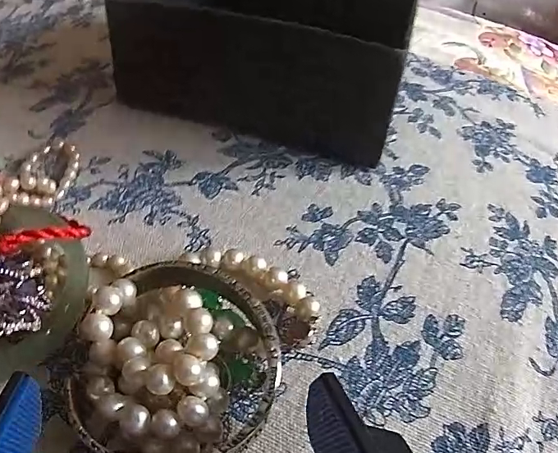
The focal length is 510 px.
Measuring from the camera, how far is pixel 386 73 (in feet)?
0.59

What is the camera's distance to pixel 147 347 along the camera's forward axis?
0.394ft

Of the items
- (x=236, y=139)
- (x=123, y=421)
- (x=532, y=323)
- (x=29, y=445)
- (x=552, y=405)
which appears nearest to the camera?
(x=29, y=445)

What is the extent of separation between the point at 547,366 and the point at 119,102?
0.22 m

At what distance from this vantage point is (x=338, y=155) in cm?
21.3

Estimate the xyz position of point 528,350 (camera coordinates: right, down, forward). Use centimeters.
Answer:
(8.9, 4.0, 15.8)

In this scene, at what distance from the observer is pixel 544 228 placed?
20.5 cm

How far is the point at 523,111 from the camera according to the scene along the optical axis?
0.28m

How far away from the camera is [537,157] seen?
9.65 inches

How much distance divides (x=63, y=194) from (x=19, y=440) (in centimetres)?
11.6

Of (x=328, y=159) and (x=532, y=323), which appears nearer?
(x=532, y=323)

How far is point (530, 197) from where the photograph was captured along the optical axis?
0.718 ft

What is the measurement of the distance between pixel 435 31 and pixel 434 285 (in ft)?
3.59

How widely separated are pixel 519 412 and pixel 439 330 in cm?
3.9

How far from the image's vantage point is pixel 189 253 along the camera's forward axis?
0.17 meters

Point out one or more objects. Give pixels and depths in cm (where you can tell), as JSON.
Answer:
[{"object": "pale green jade ring", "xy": [63, 308]}, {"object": "blue-flowered cloth", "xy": [547, 318], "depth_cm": 16.9}, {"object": "open black box", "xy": [263, 48], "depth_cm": 19.0}]

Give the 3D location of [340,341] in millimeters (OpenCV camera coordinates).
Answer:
(19, 35, 152)

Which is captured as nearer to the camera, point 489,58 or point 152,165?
point 152,165
